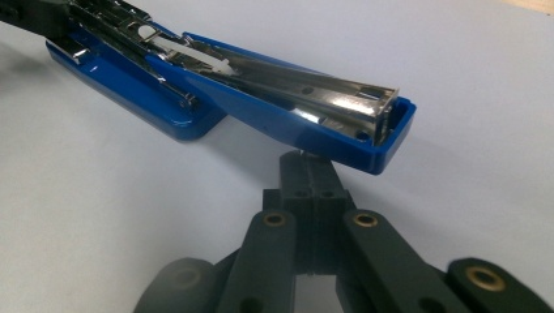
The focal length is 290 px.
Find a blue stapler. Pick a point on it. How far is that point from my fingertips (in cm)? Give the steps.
Where the fingertips would meet: at (298, 172), depth ≈ 11.2 cm
Blue stapler: at (183, 78), depth ≈ 12.2 cm
Ahead = object depth - fingertip depth = 12.2 - 11.2 = 1.0 cm
Right of the fingertips ≈ -4.9 cm
Down from the fingertips ≈ -4.0 cm
Distance = sqrt(ahead^2 + right^2 + down^2) = sqrt(1.0^2 + (-4.9)^2 + (-4.0)^2) = 6.4 cm
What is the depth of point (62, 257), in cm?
11.0
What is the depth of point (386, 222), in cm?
6.8
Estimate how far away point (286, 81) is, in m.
0.090
